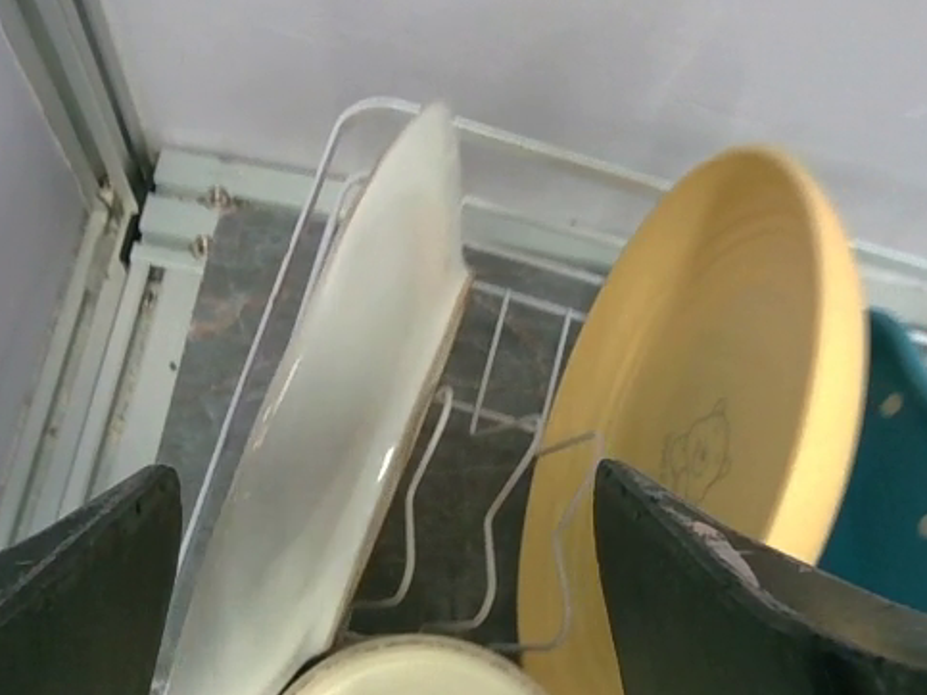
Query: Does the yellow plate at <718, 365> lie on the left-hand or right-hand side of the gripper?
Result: right
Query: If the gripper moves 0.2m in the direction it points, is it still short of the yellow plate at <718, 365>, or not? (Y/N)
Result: N
